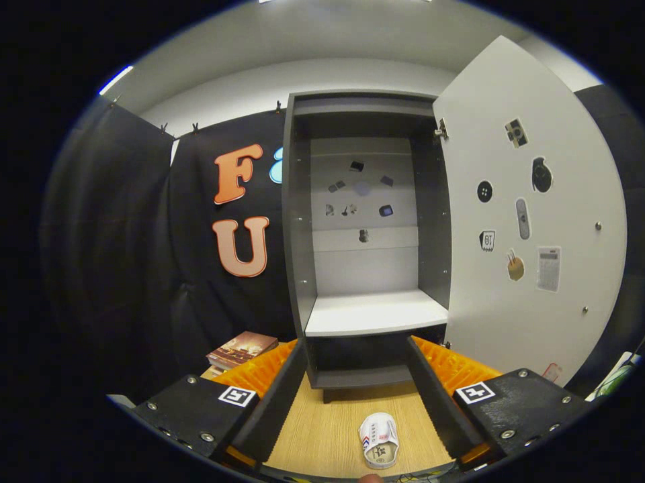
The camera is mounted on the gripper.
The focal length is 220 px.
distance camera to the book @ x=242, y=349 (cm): 64.1
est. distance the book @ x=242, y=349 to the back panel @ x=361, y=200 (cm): 70.9
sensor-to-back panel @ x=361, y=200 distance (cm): 69.7
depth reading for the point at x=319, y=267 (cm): 71.0
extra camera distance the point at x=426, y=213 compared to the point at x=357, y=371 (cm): 9.6
